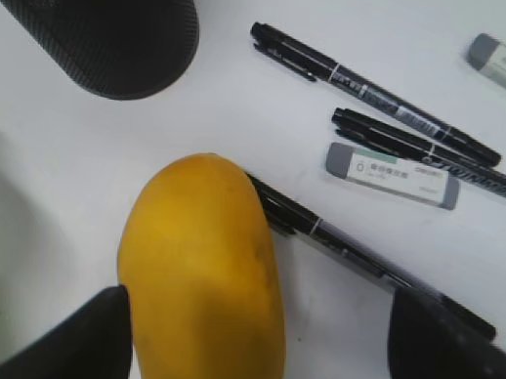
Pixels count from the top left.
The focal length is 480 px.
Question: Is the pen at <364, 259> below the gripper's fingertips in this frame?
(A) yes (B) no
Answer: B

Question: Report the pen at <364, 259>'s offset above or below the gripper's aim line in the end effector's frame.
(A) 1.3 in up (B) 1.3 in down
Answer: B

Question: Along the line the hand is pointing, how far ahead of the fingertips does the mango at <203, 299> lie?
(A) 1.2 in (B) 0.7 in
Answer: A

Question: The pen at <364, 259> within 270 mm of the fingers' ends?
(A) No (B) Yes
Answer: B

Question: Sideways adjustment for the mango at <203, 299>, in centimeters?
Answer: 1.7 cm to the left

